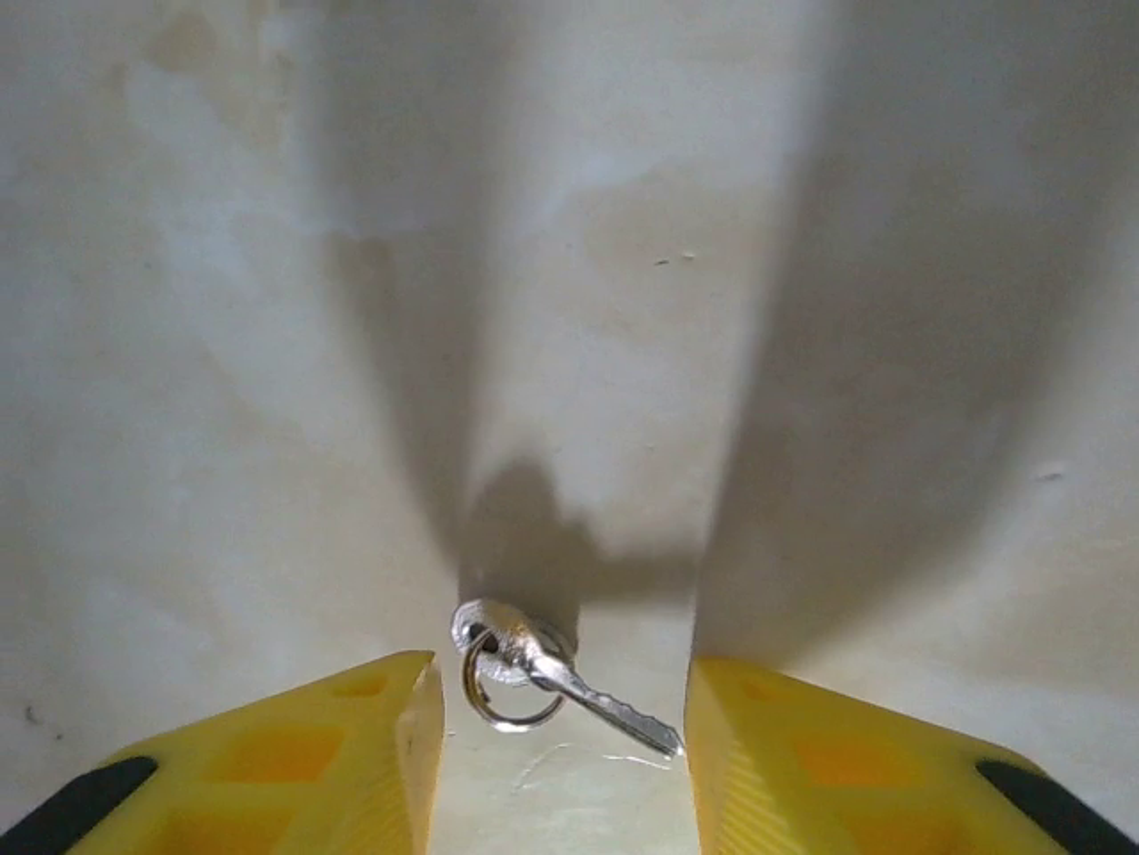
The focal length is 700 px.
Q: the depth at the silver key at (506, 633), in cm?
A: About 9.2 centimetres.
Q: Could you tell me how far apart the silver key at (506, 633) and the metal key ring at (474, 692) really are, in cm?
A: About 1.2 centimetres.
